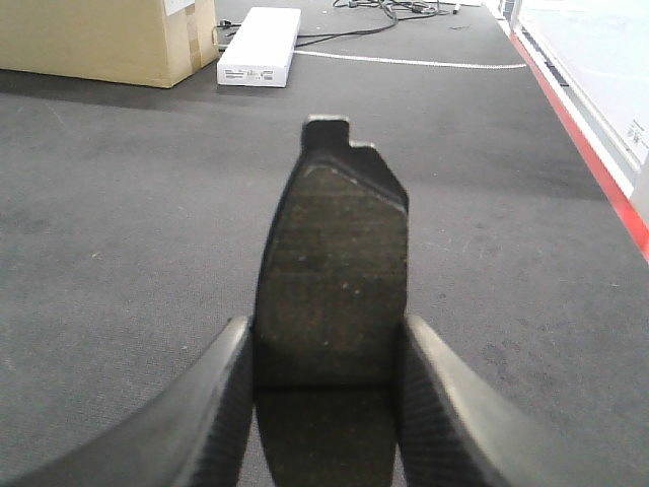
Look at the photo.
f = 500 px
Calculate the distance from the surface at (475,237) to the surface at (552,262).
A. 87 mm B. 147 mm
A
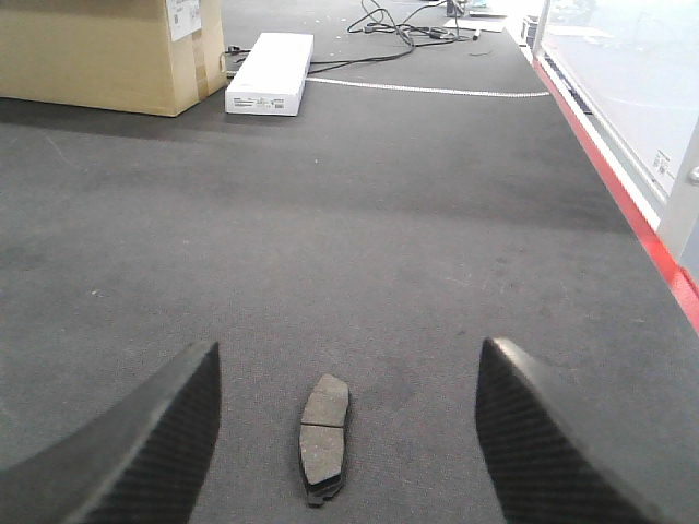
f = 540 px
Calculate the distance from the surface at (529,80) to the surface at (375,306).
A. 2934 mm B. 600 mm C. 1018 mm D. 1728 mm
C
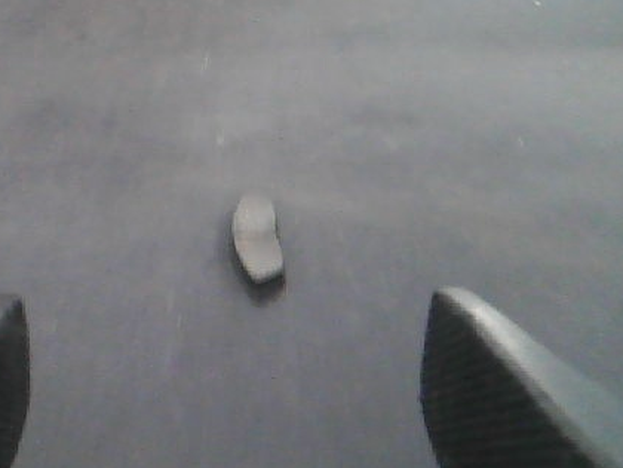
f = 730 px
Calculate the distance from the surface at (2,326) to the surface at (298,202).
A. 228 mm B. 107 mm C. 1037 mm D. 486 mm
D
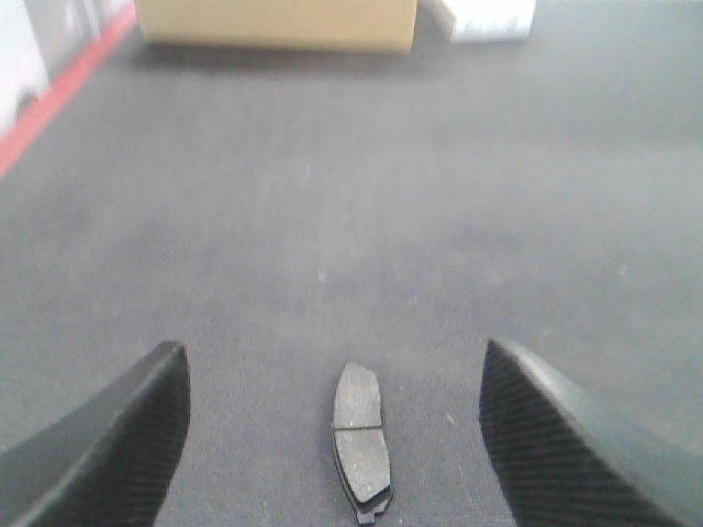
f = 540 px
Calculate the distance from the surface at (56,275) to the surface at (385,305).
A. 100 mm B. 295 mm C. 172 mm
B
